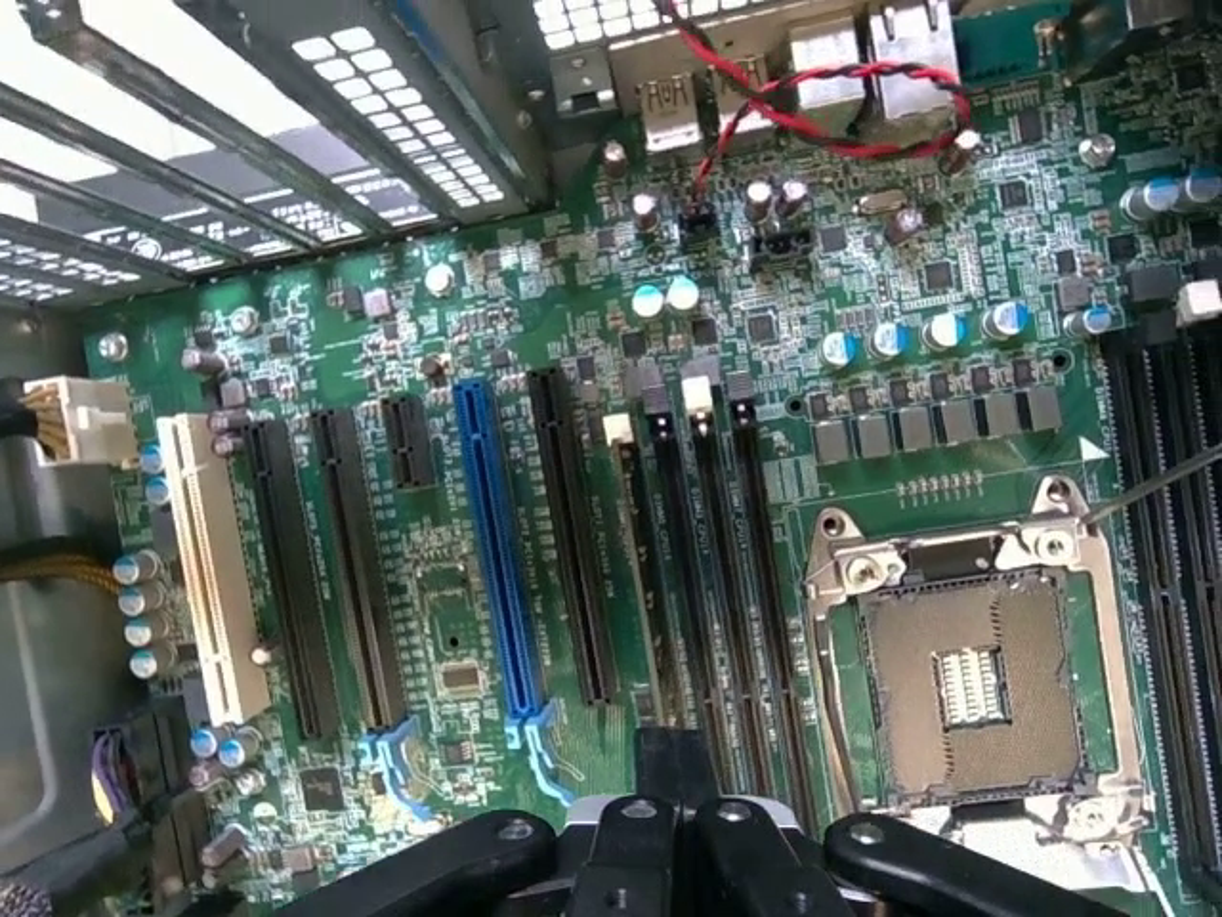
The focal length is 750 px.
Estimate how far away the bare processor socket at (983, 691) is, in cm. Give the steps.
True size ≈ 7.6 cm
Edge pixels: (827, 711), (1125, 673)
Apparent size = √((1125 - 827)² + (711 - 673)²) = 300 px
Distance from the camera = focal length · true size / apparent size = 750 · 7.6 / 300 = 19.0 cm
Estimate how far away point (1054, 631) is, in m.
0.191
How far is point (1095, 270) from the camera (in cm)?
18.6
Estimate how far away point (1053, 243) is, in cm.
18.8
